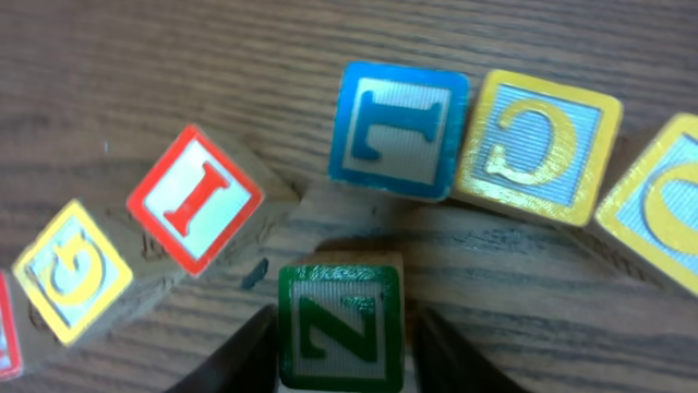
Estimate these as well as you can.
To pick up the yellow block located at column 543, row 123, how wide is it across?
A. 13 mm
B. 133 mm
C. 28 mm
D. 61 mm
C
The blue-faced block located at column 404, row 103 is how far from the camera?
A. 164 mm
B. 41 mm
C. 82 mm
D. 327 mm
C
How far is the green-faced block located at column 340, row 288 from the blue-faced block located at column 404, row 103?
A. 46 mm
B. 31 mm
A
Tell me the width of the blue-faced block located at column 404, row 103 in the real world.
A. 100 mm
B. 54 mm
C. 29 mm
C
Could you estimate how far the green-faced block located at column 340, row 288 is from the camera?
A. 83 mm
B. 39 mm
A
